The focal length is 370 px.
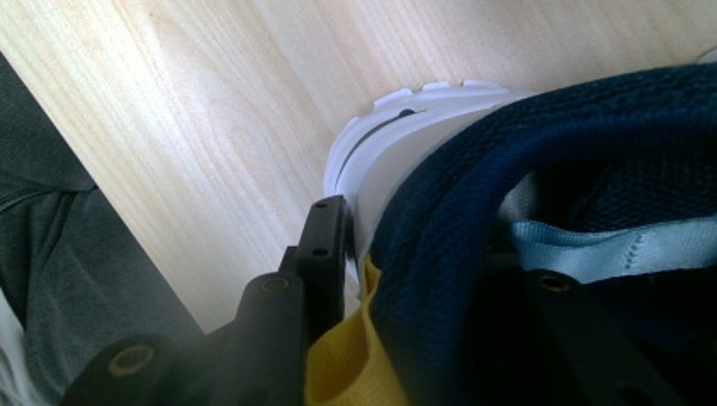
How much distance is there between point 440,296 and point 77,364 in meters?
0.360

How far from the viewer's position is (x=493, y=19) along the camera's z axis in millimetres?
128

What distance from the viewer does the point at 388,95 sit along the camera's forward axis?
0.140 m

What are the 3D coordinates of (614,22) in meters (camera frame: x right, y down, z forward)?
(0.086, -0.061, 0.124)

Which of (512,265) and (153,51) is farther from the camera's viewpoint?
(153,51)

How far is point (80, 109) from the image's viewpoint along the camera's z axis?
160 mm

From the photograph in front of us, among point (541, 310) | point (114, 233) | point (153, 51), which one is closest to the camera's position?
point (541, 310)

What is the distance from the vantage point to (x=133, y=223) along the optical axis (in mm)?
172

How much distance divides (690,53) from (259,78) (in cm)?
15.3

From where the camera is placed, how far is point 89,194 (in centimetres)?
34.1

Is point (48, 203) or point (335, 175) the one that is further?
point (48, 203)

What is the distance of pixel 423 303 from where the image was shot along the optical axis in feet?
0.217

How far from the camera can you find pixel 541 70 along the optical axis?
131 millimetres

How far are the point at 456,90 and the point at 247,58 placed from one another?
81mm

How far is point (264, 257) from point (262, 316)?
0.105m

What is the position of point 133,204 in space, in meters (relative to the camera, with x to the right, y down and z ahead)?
(-0.104, 0.001, 0.169)

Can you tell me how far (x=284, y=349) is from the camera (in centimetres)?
5.6
